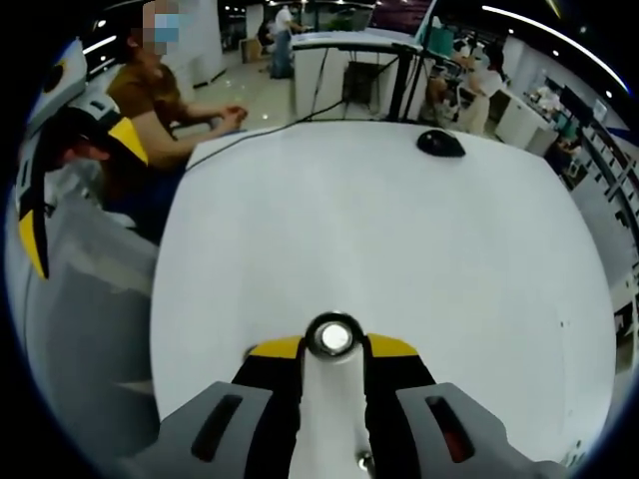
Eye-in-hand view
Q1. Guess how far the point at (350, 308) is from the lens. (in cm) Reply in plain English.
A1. Measured from the camera, the point at (350, 308) is 19.7 centimeters away.

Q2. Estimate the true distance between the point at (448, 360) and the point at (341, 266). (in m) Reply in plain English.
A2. distance from the point at (448, 360) to the point at (341, 266) is roughly 0.154 meters

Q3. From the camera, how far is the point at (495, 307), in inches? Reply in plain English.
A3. The camera sees the point at (495, 307) at a depth of 7.6 inches.

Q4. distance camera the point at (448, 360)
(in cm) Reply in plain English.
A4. The camera is separated from the point at (448, 360) by 16.7 centimeters.

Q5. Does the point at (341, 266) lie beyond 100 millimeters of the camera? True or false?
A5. true

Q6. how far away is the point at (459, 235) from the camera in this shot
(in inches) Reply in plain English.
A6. The distance between the lens and the point at (459, 235) is 9.6 inches.

